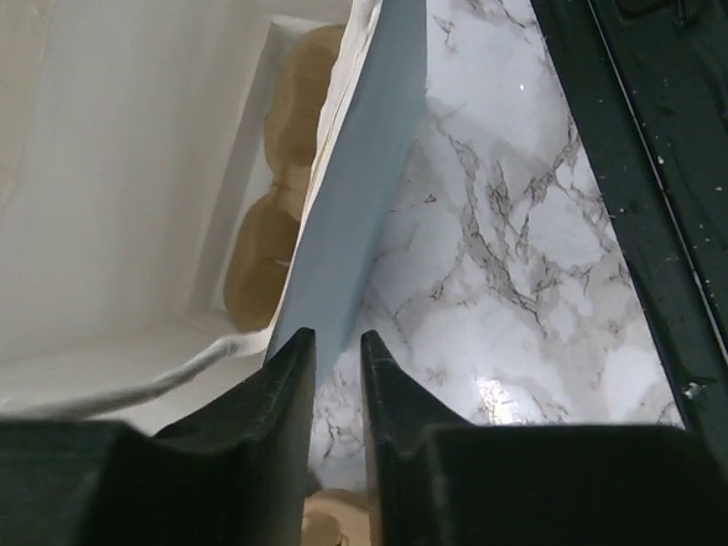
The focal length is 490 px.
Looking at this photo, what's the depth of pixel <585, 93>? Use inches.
13.1 in
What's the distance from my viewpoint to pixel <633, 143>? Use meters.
0.318 m
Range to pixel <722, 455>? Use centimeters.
28.6 cm
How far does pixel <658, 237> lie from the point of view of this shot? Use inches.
12.2 in
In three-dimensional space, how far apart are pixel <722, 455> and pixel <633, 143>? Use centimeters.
20.0 cm
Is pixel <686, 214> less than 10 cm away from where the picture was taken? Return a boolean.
false
